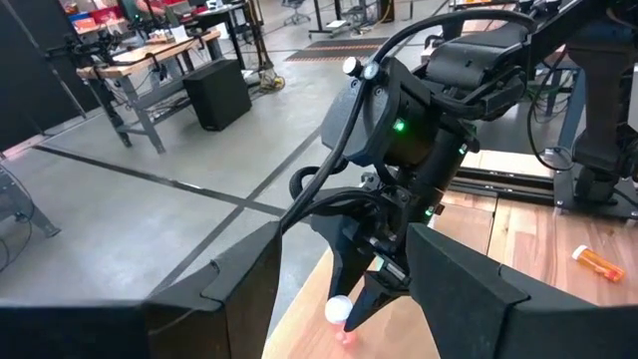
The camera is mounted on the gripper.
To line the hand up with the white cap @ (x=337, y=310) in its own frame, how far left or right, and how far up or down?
5 mm right and 163 mm down.
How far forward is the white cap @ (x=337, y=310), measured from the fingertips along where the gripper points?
149 mm.
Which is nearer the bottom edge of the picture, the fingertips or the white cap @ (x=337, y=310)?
The white cap @ (x=337, y=310).
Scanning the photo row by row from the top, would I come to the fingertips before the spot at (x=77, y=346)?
Yes.
